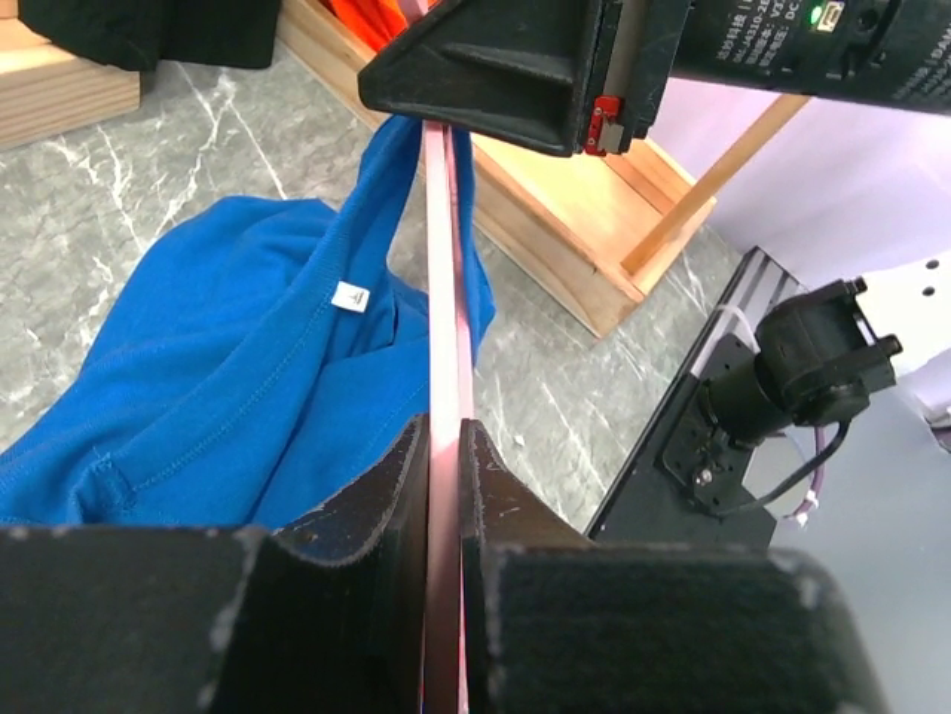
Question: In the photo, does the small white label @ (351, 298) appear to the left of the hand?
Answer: yes

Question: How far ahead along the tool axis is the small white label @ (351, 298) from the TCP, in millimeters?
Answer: The small white label @ (351, 298) is 109 mm ahead.

